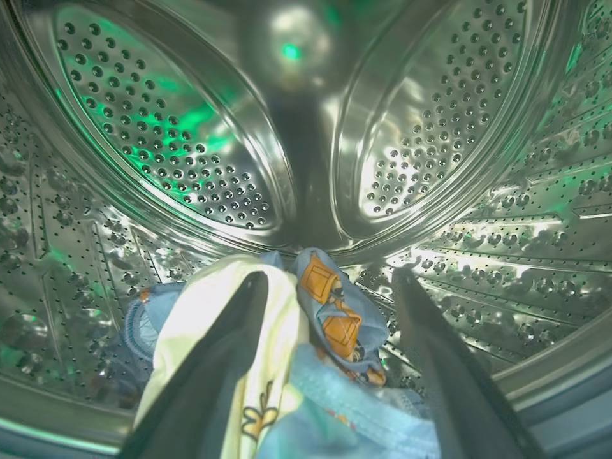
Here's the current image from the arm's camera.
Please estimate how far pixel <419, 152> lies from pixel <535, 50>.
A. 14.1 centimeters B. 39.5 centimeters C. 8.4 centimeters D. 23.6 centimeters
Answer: A
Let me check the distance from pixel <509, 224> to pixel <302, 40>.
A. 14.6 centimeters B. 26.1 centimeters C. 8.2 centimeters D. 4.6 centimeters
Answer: B
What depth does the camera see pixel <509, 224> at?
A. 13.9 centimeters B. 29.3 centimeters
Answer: B
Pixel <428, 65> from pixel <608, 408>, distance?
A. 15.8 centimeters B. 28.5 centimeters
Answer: B
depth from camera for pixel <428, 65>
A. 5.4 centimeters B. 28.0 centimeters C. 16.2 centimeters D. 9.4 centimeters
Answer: B
